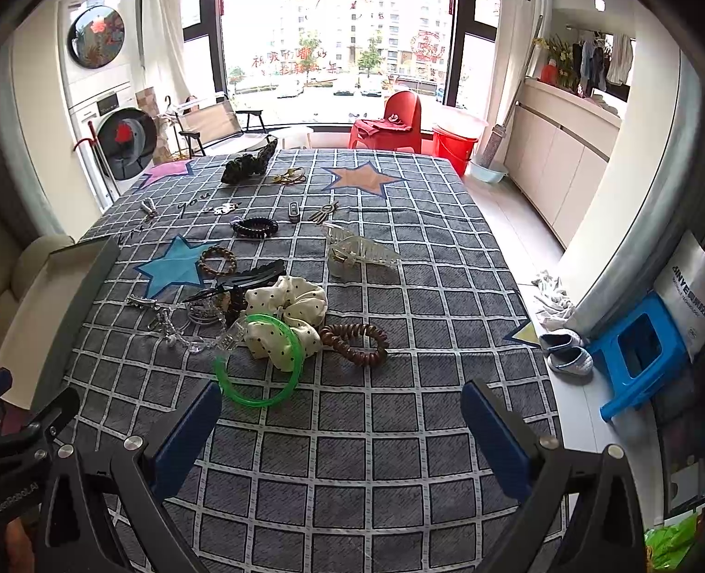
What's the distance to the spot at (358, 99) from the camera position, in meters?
1.816 meters
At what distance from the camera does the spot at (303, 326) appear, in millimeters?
237 millimeters
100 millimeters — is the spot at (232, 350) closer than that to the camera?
no
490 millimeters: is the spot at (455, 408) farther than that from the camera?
no
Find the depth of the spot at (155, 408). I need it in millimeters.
193 millimeters
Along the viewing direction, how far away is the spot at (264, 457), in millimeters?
180 millimeters
